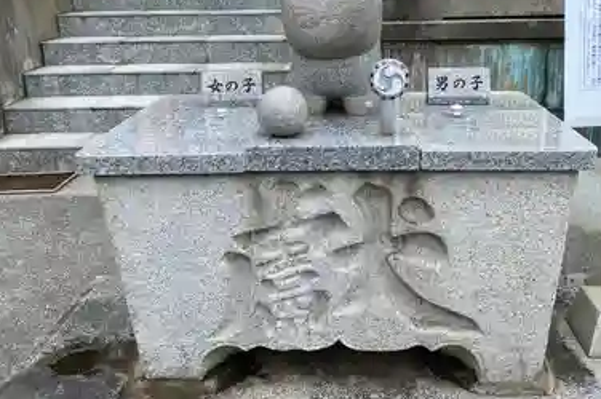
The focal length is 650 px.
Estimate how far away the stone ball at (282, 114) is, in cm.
238.1
